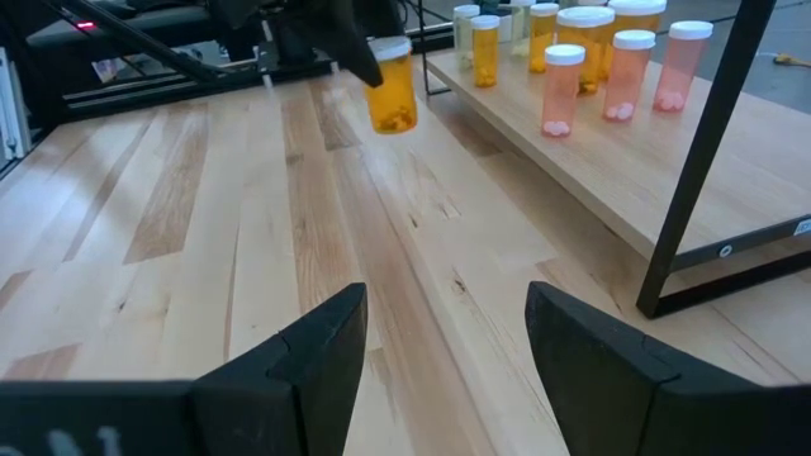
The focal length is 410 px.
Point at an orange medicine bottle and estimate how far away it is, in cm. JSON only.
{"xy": [392, 93], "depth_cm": 33.8}
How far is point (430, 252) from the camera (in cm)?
29.5
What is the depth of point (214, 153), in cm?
46.4
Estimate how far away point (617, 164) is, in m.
0.274
